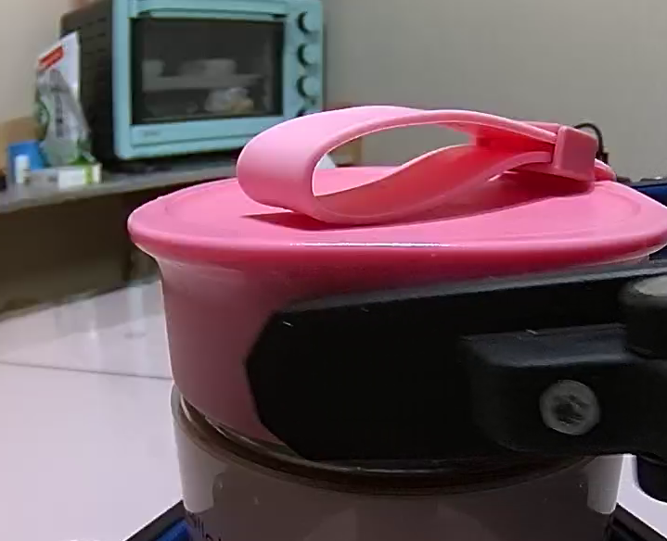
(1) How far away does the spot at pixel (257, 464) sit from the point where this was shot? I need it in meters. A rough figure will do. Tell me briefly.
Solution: 0.09m, roughly.
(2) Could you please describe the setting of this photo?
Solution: It is an indoor room with a pale, shiny tiled floor and a shelf or counter against the wall.
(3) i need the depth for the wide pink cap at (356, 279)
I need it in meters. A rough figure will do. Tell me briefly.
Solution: Looks like 0.08m.
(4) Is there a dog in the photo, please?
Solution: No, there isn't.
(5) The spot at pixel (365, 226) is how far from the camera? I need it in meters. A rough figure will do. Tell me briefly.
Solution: Maybe 0.09m.
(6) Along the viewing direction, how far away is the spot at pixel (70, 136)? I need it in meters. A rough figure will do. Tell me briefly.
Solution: 1.10m or so.
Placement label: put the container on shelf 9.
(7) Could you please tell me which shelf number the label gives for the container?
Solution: The label says the container should go on shelf 9.
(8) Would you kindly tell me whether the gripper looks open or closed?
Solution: The black gripper appears to be closed around the container, though only one side of it is clearly visible.
